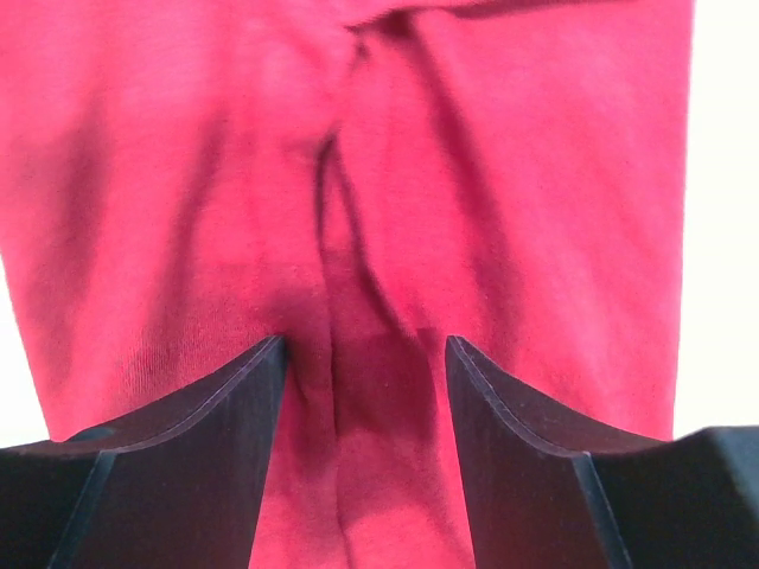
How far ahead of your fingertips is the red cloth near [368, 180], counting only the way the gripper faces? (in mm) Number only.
43
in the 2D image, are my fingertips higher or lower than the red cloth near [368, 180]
lower
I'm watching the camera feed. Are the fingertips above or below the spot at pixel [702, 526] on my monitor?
above
